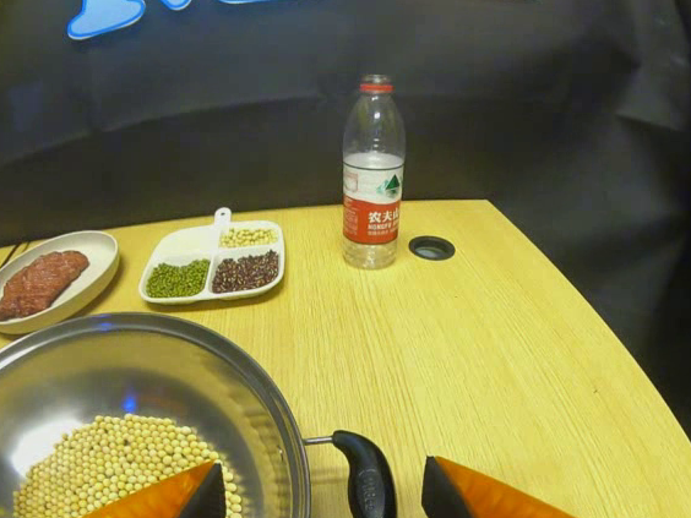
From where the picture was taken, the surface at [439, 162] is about 0.536 m away.
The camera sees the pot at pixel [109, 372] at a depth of 0.230 m.
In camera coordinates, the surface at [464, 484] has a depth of 0.108 m.
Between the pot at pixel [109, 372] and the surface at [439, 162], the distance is 0.493 m.
